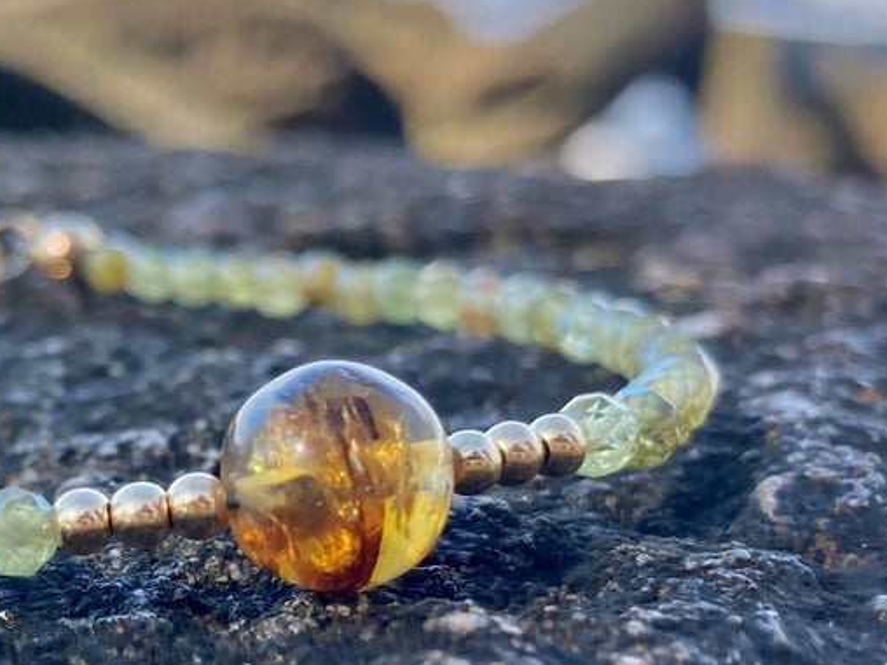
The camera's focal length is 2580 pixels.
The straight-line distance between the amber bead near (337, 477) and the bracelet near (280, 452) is 0.4 centimeters.
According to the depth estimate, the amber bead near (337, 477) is 12.3 centimeters from the camera.
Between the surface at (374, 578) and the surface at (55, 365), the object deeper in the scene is the surface at (55, 365).
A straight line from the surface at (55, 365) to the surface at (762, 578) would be 4.5 centimeters long.
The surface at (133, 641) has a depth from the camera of 12.7 centimeters.
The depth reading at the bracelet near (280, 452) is 12.6 centimeters.
